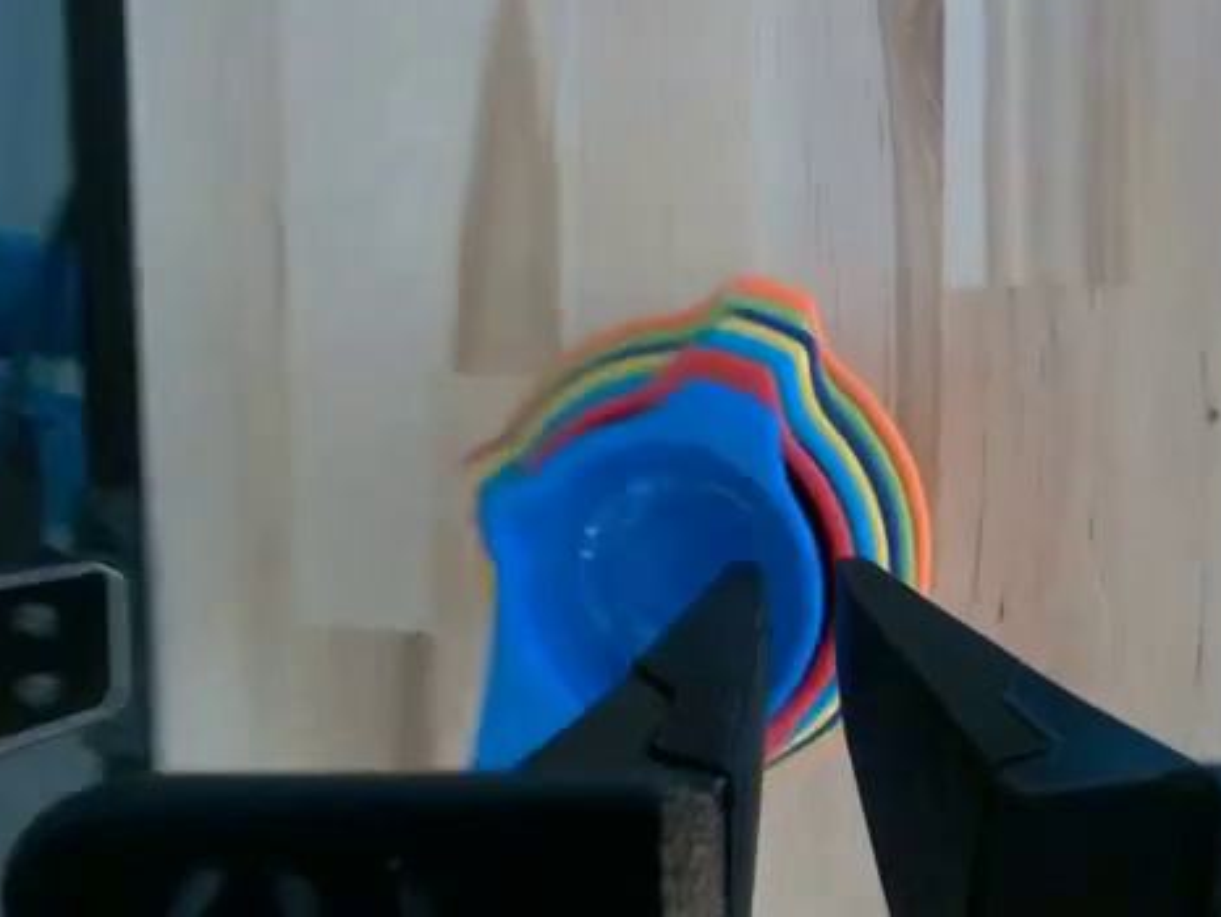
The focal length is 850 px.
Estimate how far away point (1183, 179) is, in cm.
18.2
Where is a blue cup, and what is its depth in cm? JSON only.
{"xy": [645, 564], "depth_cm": 14.1}
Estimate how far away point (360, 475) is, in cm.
23.3
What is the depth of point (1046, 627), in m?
0.194
